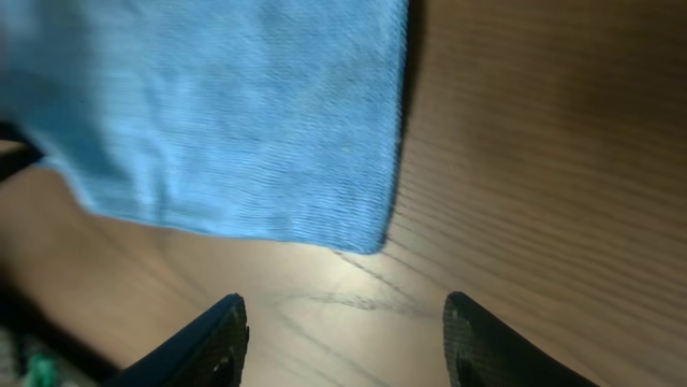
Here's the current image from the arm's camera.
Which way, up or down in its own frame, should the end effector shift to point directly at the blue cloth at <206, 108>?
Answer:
Up
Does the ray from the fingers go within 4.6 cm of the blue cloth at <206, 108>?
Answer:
No
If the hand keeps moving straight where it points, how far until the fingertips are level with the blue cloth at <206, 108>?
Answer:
127 mm
